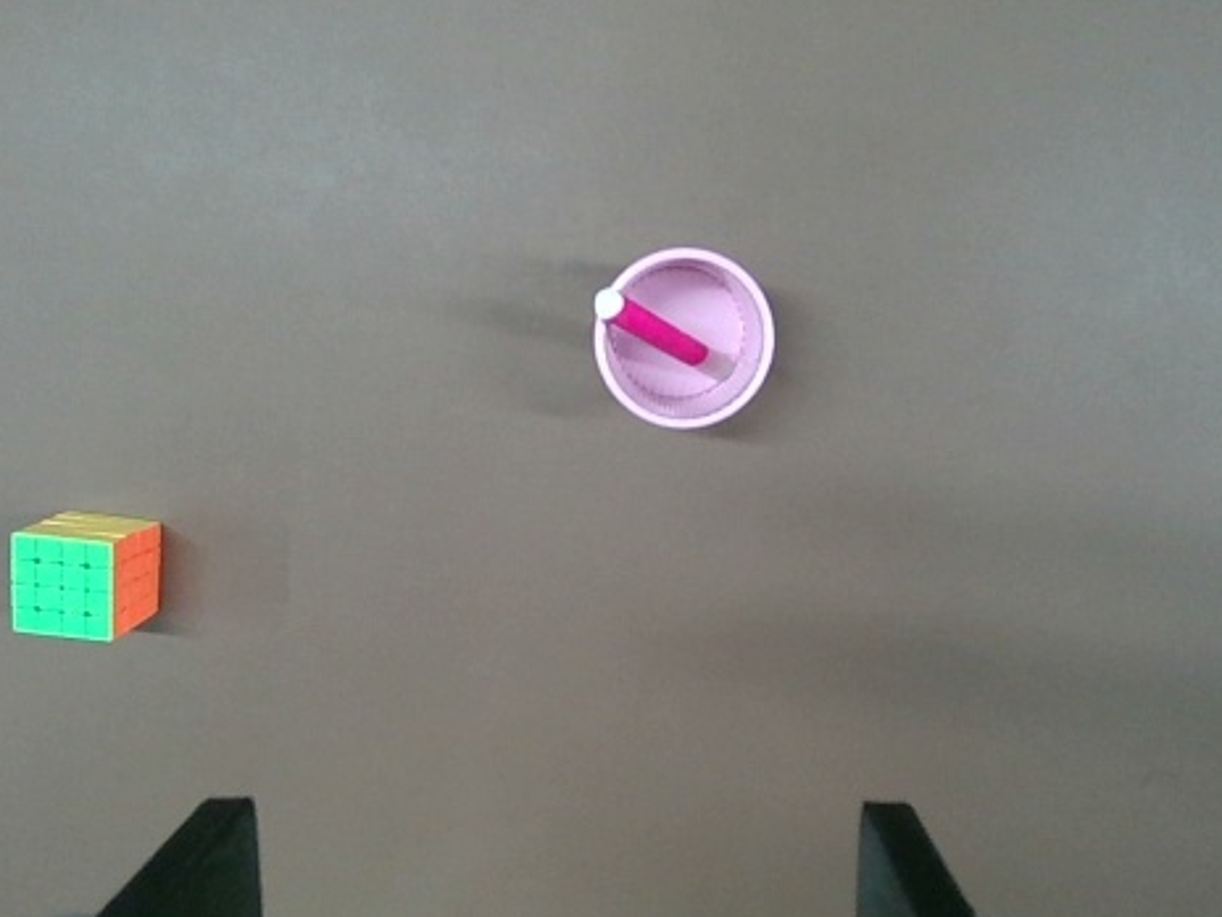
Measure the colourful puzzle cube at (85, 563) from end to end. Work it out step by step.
Real size ≈ 7.3 cm
Opposite edges: (82, 639), (87, 515)
Size in the image = sqrt((87 - 82)^2 + (639 - 515)^2) = 124 px
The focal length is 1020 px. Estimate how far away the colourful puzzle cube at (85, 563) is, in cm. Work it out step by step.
Depth = focal length * real size / size in the image = 1020 * 7.3 / 124 = 60.0 cm
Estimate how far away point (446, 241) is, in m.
0.601
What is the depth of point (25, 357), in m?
0.617
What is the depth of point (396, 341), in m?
0.612
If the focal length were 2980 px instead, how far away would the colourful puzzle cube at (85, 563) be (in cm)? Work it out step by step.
Depth = focal length * real size / size in the image = 2980 * 7.3 / 124 = 175.4 cm
